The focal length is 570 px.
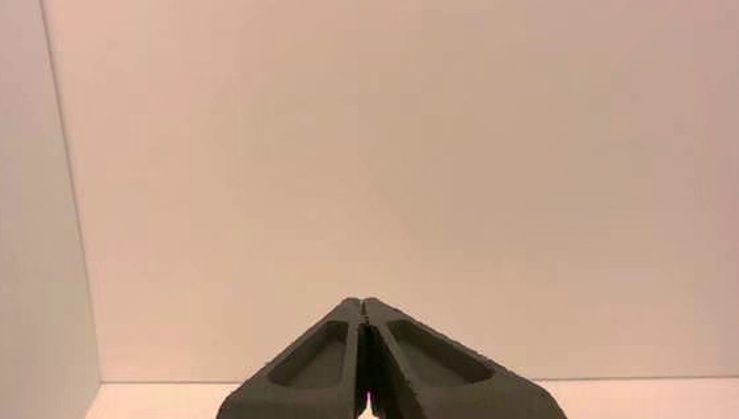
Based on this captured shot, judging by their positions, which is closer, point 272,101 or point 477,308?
point 272,101

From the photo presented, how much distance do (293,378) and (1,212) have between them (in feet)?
1.394

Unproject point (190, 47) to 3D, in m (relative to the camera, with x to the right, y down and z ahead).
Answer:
(-0.156, -0.141, 0.489)

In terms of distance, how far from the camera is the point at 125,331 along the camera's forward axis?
0.581 meters

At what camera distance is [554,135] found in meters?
0.537

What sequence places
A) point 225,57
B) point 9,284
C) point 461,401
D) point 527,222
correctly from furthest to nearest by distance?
point 527,222
point 225,57
point 9,284
point 461,401

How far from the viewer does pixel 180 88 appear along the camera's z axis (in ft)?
1.639

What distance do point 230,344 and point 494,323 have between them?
0.279 meters

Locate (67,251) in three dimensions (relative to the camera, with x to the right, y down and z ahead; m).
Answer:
(-0.287, 0.040, 0.519)

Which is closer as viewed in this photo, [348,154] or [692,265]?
[348,154]

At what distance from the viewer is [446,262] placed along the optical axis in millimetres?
575

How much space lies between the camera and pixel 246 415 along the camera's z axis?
78mm

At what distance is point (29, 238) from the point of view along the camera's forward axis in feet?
1.489

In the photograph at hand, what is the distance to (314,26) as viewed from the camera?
0.488 metres

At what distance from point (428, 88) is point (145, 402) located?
0.428 m

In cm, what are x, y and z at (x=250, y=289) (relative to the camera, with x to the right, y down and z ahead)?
(-12.4, 8.3, 57.8)

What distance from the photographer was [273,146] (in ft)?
1.709

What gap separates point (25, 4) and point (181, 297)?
0.303 m

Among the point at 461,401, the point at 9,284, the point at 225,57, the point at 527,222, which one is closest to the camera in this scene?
the point at 461,401

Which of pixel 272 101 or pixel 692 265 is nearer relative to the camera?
pixel 272 101

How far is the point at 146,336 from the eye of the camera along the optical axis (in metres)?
0.587

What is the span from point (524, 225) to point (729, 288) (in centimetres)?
22.7

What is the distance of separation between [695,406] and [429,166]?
0.372 m
